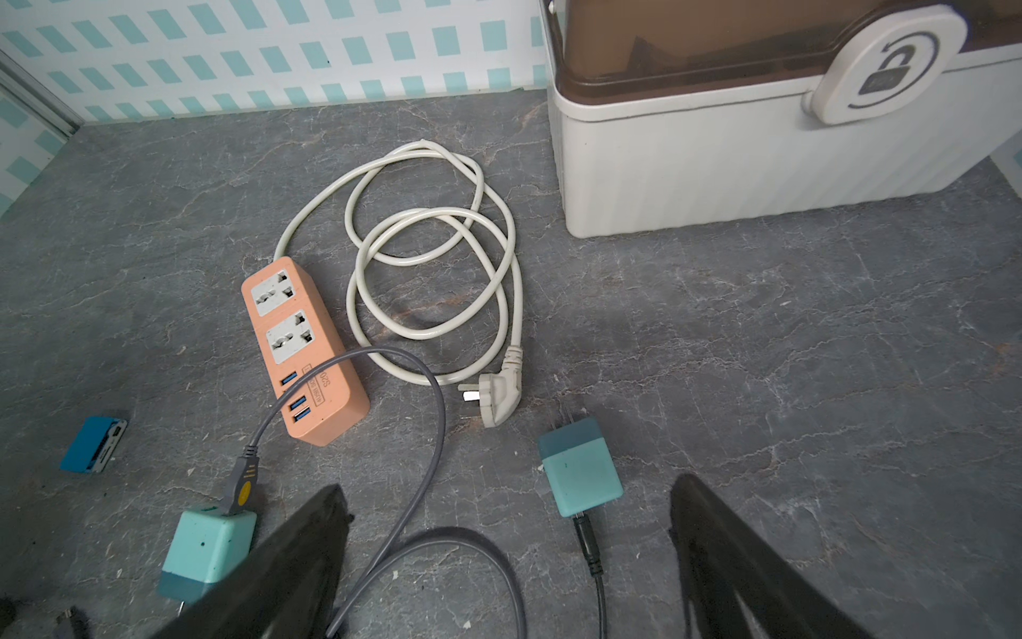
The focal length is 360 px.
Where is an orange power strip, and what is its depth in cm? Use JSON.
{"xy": [296, 331], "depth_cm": 29.1}
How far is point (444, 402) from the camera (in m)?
0.260
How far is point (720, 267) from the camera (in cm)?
29.9
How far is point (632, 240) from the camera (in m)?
0.323
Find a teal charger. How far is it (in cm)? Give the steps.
Position in the image: (580, 469)
Endpoints: (548, 478), (610, 455)
Apparent span = √((610 − 548)² + (478 − 455)²) = 66 px
Actual span ≈ 4.1 cm
Depth = focal length × actual span / apparent span = 360 × 4.1 / 66 = 22.4 cm
